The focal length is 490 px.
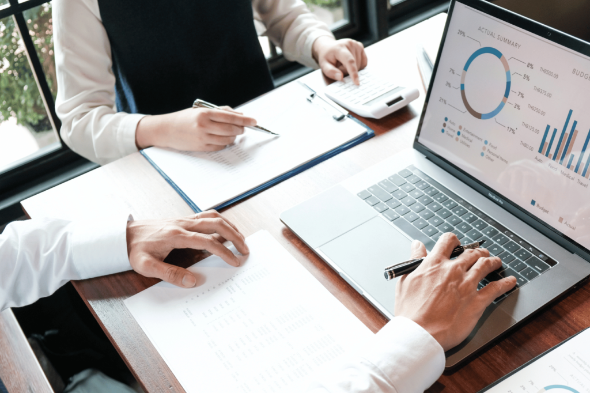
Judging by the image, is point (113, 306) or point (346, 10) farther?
point (346, 10)

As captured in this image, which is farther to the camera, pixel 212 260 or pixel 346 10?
pixel 346 10

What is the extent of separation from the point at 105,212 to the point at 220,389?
492 mm

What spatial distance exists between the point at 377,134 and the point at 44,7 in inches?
53.1

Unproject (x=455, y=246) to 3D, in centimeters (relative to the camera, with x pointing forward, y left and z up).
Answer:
(77, -25, -8)

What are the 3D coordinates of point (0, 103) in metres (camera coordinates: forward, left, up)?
(1.79, 1.07, 0.34)

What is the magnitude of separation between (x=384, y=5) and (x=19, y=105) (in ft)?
5.55

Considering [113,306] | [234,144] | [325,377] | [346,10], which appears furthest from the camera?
[346,10]

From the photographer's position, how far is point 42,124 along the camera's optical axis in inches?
74.9

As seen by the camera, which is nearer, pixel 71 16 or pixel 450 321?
pixel 450 321

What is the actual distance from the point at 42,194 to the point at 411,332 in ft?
2.74

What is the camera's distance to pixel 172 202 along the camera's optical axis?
1009mm

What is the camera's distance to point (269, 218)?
3.11 feet

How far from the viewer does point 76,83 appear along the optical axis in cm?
126

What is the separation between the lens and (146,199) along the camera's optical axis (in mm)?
1025

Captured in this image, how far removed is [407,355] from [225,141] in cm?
65

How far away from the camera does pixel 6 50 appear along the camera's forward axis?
1.72 meters

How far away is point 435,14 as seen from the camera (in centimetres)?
262

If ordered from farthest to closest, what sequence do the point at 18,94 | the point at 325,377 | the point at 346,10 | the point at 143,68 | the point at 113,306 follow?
the point at 346,10
the point at 18,94
the point at 143,68
the point at 113,306
the point at 325,377

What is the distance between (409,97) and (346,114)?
153 millimetres

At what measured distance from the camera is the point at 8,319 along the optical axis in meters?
1.43

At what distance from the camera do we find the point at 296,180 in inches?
40.4

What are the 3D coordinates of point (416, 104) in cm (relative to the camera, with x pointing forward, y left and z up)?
(120, -30, 22)
